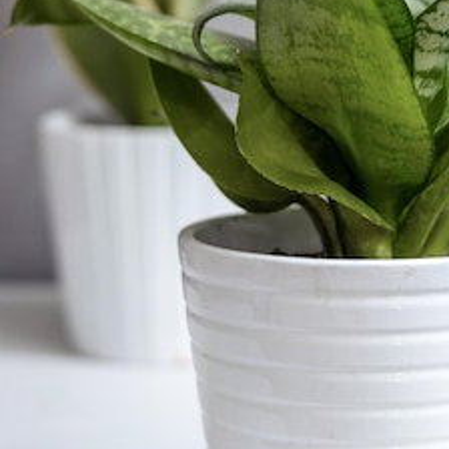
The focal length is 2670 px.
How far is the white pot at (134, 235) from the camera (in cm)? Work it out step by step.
Edges: (135, 127), (135, 363)
Actual span ≈ 12.1 cm
Span in pixels = 363 − 127 = 236 px
Depth = focal length × actual span ÷ span in pixels = 2670 × 12.1 ÷ 236 = 136.9 cm
